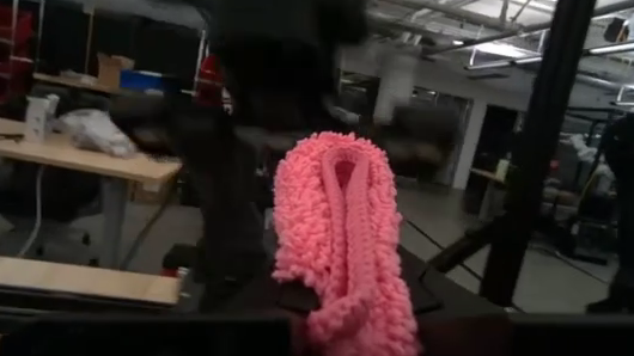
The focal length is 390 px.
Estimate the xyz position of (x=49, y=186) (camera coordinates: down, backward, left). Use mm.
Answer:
(44, -1844, 1315)

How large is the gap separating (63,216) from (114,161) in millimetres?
622

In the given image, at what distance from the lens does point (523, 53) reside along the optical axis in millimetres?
4729

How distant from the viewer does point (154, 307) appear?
1.711 ft

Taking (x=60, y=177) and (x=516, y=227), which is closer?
(x=516, y=227)

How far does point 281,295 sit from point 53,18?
449.2cm

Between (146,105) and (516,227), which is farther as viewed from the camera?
(516,227)

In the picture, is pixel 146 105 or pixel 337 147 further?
pixel 146 105

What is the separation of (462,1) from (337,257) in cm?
501.2

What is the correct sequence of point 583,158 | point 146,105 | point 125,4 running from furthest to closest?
point 583,158 → point 125,4 → point 146,105

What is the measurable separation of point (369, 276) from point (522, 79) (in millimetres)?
5400

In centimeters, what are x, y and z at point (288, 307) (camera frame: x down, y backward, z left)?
(2.0, -6.0, 0.4)

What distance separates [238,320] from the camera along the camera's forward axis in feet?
0.117

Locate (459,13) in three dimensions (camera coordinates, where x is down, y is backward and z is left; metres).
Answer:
(-1.958, -4.607, -1.696)

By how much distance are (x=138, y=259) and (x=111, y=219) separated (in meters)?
0.356

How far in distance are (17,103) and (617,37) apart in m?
5.421

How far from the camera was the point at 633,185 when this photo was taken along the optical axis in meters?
0.618

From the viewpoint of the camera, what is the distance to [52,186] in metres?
1.851

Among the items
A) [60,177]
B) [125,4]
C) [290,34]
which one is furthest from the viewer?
[125,4]

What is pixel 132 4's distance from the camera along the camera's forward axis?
148.73 inches

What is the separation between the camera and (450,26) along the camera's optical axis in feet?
15.526

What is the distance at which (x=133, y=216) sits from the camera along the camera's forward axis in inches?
112.23

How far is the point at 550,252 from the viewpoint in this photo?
4313mm
